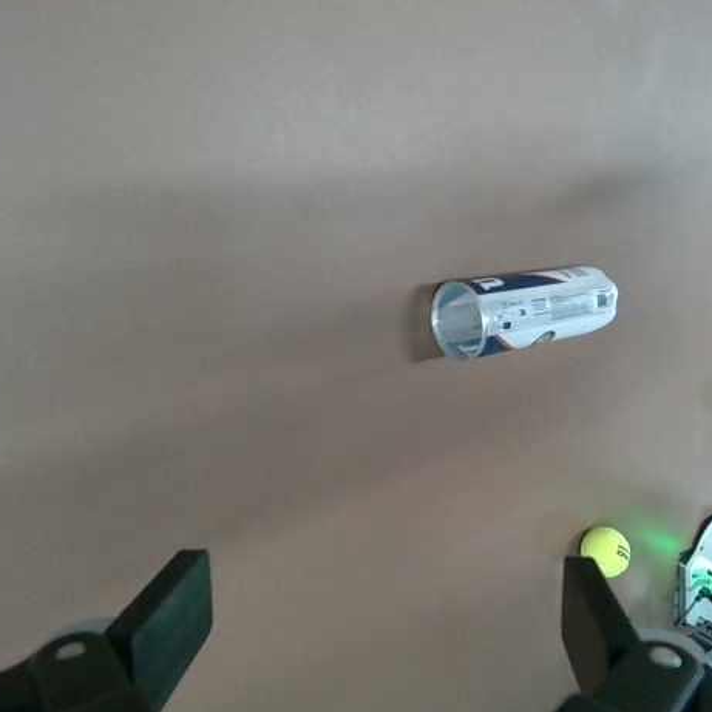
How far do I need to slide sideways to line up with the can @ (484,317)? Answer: 6.3cm right
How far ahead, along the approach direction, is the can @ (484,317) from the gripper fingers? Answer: 39.0cm
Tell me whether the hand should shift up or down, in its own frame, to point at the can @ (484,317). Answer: up
